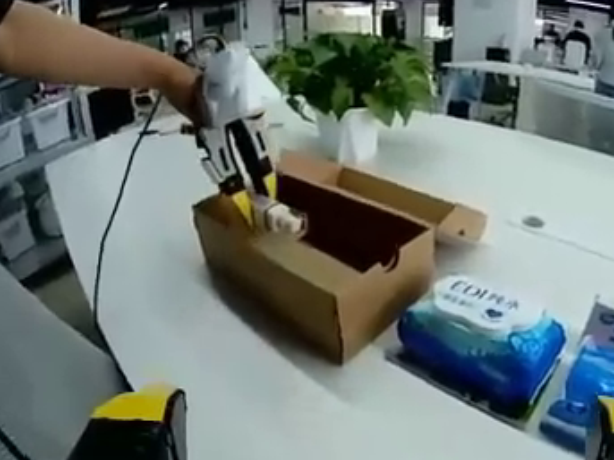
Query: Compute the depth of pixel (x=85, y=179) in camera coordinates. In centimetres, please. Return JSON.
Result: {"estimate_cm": 101.0}
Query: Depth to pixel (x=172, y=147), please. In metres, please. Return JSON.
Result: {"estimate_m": 1.169}
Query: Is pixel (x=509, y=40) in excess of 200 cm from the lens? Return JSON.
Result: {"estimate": true}
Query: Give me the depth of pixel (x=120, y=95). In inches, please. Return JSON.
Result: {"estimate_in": 96.9}
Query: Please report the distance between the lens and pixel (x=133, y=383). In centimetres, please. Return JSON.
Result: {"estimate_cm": 35.9}
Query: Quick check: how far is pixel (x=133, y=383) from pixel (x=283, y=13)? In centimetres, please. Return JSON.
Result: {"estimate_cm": 636.2}
